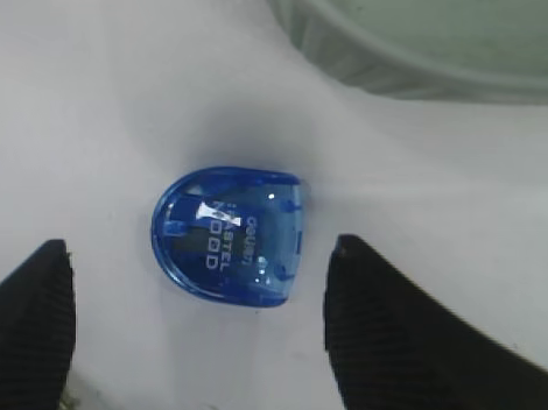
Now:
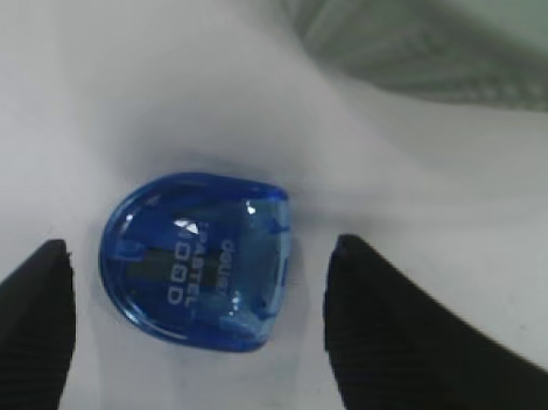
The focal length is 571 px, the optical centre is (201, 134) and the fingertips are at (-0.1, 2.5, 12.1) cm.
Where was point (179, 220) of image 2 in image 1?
[211, 203]
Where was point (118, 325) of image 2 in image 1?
[168, 288]
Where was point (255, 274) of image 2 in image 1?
[275, 244]
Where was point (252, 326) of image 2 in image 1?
[275, 286]
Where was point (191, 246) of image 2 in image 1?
[223, 223]
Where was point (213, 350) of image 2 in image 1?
[245, 306]
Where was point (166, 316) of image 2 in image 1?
[205, 279]
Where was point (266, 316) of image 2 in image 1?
[286, 277]
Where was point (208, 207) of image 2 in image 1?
[234, 192]
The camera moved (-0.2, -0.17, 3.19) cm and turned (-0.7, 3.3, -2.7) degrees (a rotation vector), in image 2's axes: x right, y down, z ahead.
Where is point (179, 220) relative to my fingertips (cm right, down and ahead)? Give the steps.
Match in image 1: (211, 203)
Lens distortion: small
Without the rotation = (211, 203) rotated by (0.7, -3.3, 2.7) degrees = (175, 196)
Parallax in y = 196 - 220 = -24 px
Pixels from centre = 196 - 134 = 62 px
Depth = (focal length * move down - pixels from centre * move ahead) / parallax = (571 * (-0.17) - 62 * 3.19) / (-24) = (-97.07 - 197.78) / (-24) = -294.85 / (-24) = 12.3 cm
Right of the camera = (x - centre x) * depth / focal length = (179 - 201) * 12.3 / 571 = -0.5 cm
Down from the camera = (y - centre y) * depth / focal length = (220 - 134) * 12.3 / 571 = 1.9 cm
From the fingertips = (right, down, depth) - fingertips = (-0.5, 1.9, 12.3) - (-0.1, 2.5, 12.1) = (-0.4, -0.6, 0.2) cm
Between the fingers? yes
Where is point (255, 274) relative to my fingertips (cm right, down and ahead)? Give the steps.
Match in image 1: (275, 244)
Lens distortion: small
Without the rotation = (275, 244) rotated by (0.7, -3.3, 2.7) degrees = (237, 239)
Parallax in y = 239 - 274 = -35 px
Pixels from centre = 239 - 134 = 105 px
Depth = (focal length * move down - pixels from centre * move ahead) / parallax = (571 * (-0.17) - 105 * 3.19) / (-35) = (-97.07 - 334.95) / (-35) = -432.02 / (-35) = 12.3 cm
Right of the camera = (x - centre x) * depth / focal length = (255 - 201) * 12.3 / 571 = 1.2 cm
Down from the camera = (y - centre y) * depth / focal length = (274 - 134) * 12.3 / 571 = 3.0 cm
From the fingertips = (right, down, depth) - fingertips = (1.2, 3.0, 12.3) - (-0.1, 2.5, 12.1) = (1.3, 0.5, 0.2) cm
Between the fingers? yes
